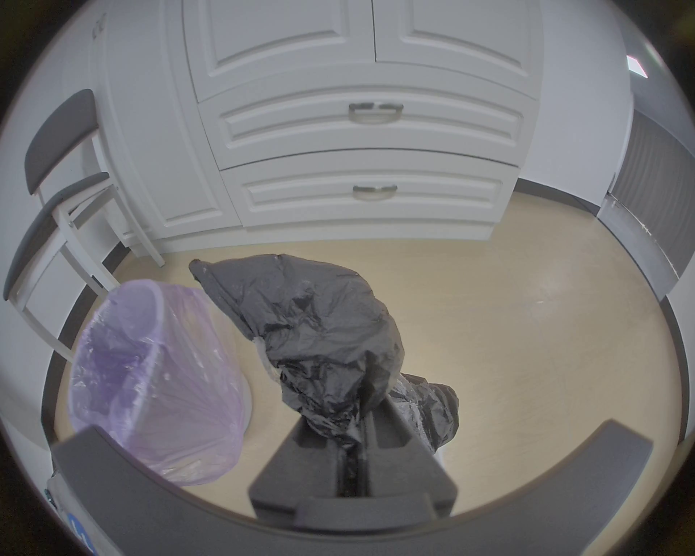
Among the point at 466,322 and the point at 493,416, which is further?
the point at 466,322

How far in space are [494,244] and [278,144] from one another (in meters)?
0.70

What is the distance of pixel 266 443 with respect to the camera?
236mm

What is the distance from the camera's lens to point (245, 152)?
362 millimetres

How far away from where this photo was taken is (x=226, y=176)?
0.40 m

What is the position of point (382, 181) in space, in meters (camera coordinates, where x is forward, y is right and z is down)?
(0.423, 0.086, -0.235)

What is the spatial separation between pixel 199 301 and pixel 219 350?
75 mm

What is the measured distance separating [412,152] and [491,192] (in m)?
0.26

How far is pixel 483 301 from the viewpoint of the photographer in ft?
1.30

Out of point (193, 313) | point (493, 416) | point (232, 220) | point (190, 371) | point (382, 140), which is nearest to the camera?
point (190, 371)

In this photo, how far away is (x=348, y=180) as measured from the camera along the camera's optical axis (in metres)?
0.42

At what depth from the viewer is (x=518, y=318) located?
0.35 m

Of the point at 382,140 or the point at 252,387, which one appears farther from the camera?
the point at 382,140

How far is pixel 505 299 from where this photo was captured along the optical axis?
39.4 cm

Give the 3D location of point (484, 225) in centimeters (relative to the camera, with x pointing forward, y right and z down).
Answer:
(49.8, 42.9, -16.6)

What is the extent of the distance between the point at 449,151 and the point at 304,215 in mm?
403

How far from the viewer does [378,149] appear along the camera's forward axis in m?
0.36

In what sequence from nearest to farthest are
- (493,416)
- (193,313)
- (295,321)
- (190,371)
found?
(295,321), (190,371), (193,313), (493,416)

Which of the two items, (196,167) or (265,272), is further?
(196,167)

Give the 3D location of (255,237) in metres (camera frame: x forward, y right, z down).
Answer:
(0.573, -0.305, -0.136)

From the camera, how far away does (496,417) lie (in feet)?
0.76

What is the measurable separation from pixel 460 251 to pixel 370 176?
34.9cm

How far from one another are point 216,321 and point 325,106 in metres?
0.43
